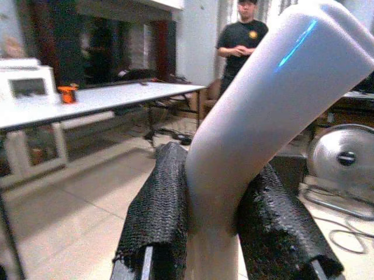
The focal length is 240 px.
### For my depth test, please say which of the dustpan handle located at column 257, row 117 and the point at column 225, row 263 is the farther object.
The point at column 225, row 263.

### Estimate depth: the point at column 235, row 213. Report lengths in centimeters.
Approx. 7.5 cm.

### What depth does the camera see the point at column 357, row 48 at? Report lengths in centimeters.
Approx. 5.9 cm.

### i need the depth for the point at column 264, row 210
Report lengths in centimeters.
Approx. 6.1 cm.

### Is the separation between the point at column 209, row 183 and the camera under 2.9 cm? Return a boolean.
False

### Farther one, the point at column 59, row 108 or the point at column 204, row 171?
The point at column 59, row 108.

